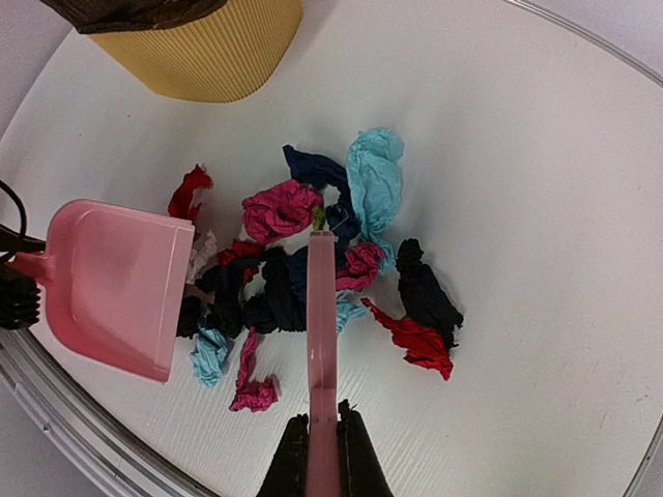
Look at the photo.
- Answer this for the image: the surface at (416, 122) closer to the camera than the surface at (90, 162)? Write 1 for yes and 0 for no.
- 1
- The surface at (306, 139) is further than the surface at (514, 289) by how much, in cm?
- 5.9 cm
- Checking: how far is the surface at (201, 261) from my camera right now, in cm?
- 34.0 cm
- Is the surface at (132, 421) at less than 59 cm from the camera? Write 1 for yes and 0 for no.
- 1
- the depth at the surface at (281, 171), in cm?
- 35.7 cm
